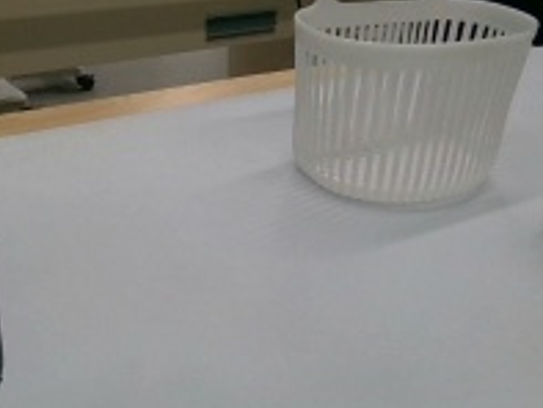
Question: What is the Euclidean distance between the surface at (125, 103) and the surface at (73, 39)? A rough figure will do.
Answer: around 102 centimetres

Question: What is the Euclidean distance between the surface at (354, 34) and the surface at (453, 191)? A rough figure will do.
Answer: around 11 centimetres

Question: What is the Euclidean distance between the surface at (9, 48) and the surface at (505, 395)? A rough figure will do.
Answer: around 140 centimetres

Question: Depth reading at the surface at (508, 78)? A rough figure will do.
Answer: around 33 centimetres

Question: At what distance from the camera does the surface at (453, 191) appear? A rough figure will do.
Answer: around 35 centimetres

